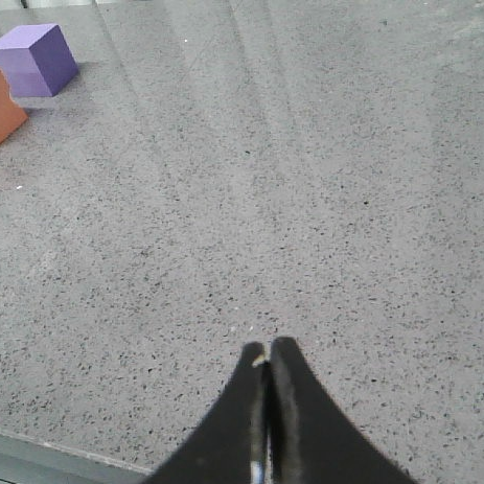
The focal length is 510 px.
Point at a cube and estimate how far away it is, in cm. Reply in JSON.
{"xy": [32, 54], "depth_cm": 56.6}
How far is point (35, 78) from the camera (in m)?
0.589
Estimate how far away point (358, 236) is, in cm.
35.9
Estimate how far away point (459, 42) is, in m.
0.527
